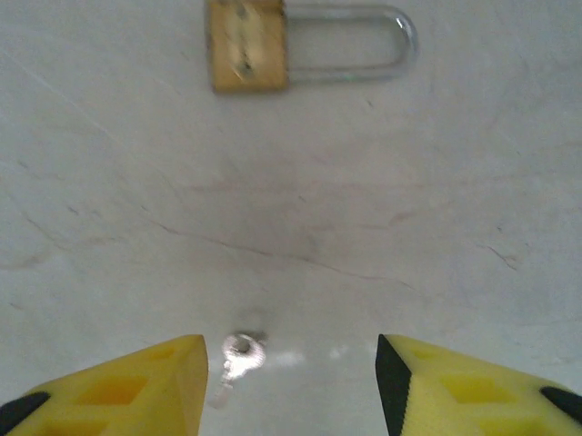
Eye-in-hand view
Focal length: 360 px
1. In a Cartesian frame with y pointing up over the image, would subtracting the y of the brass padlock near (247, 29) from the y of the silver key near (243, 351) give a negative or positive number?
Negative.
2. In a NumPy image array indexed as img[row, col] with row 0 at the top, is the row index of the silver key near (243, 351) larger than that of the brass padlock?
Yes.
